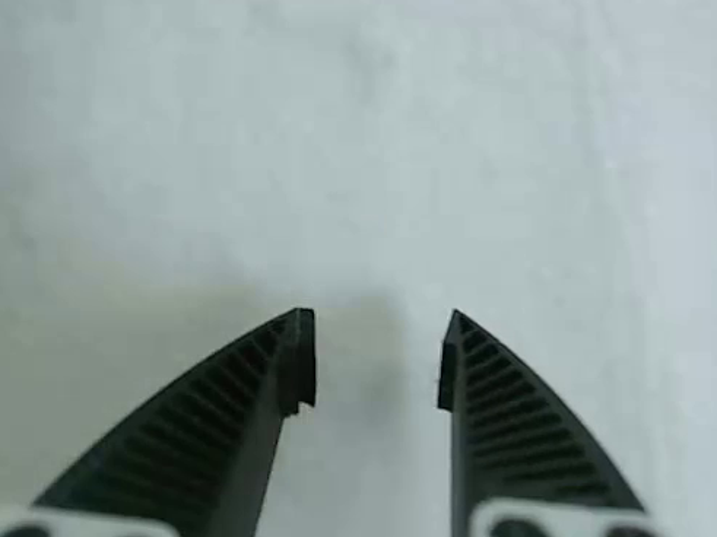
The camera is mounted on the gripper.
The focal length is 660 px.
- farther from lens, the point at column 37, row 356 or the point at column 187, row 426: the point at column 37, row 356
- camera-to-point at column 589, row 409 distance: 143 mm
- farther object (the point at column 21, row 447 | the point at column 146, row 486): the point at column 21, row 447
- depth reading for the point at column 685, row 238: 145 mm
